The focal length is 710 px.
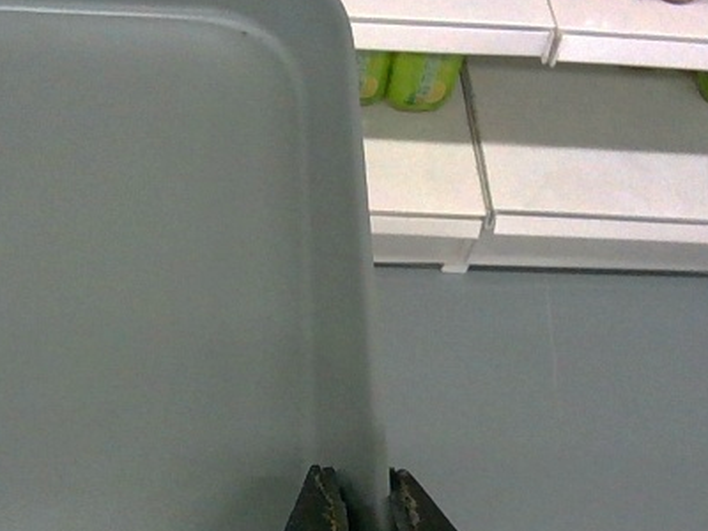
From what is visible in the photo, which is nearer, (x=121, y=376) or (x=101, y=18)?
(x=121, y=376)

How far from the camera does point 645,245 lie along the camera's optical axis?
1075 millimetres

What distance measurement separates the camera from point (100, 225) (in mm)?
126

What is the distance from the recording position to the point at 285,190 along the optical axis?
0.136 m

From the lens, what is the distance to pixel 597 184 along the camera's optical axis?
1052 mm

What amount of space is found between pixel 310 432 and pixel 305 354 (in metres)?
0.014

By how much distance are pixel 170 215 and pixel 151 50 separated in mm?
44

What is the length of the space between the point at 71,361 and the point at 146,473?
0.072 ft

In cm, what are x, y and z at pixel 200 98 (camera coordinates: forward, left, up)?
(14.7, 3.1, 3.4)

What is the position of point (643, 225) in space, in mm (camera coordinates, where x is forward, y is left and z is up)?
(1028, -397, 52)

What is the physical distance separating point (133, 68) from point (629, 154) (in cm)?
105.6

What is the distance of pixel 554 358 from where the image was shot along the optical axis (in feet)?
3.466

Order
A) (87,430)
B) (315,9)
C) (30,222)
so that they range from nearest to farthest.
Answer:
(87,430) → (30,222) → (315,9)

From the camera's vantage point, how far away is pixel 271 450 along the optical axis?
108mm

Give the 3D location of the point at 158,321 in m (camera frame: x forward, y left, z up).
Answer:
(0.115, 0.032, -0.009)

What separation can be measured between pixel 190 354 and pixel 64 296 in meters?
0.024

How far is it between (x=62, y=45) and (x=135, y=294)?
0.065 m

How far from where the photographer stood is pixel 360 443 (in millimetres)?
93

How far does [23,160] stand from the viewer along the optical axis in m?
0.132

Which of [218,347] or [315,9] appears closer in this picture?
[218,347]

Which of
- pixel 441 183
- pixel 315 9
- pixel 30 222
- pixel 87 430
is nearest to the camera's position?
pixel 87 430

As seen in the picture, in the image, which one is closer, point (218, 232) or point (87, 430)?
point (87, 430)

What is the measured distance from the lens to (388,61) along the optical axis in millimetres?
1032
